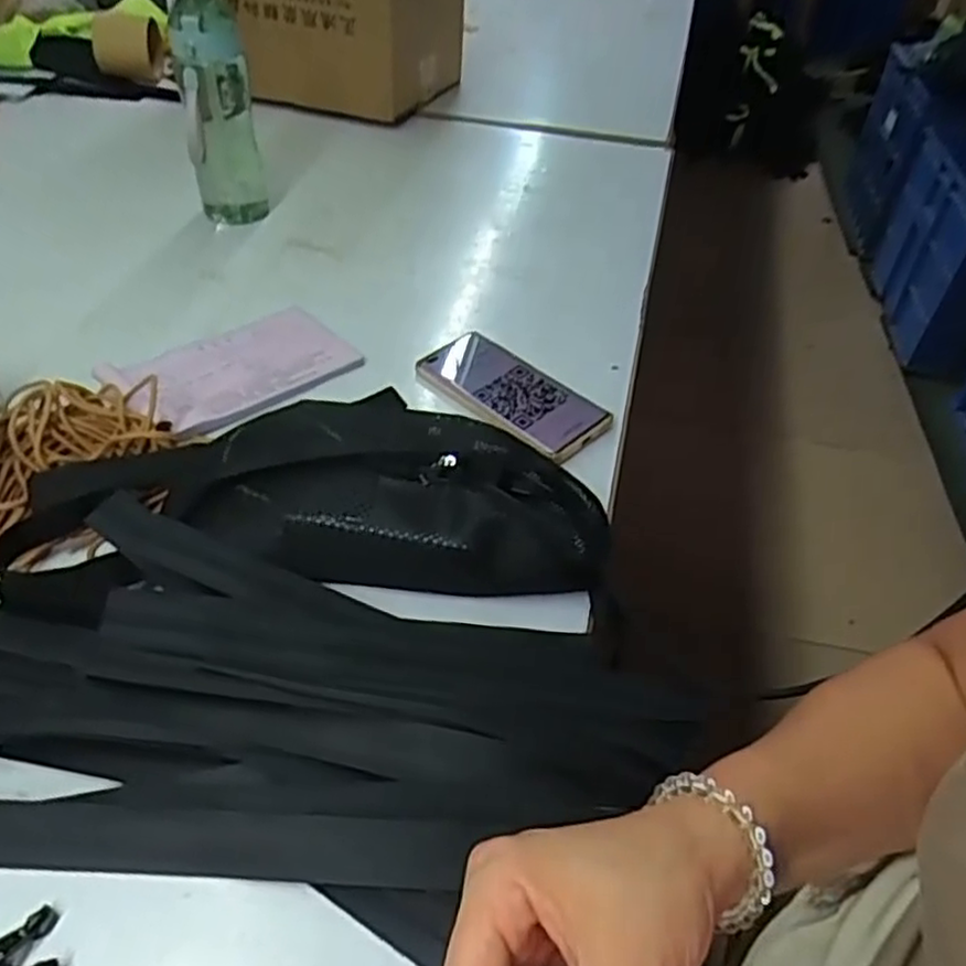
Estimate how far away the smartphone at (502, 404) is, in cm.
65.3
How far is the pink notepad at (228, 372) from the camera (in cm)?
65.5
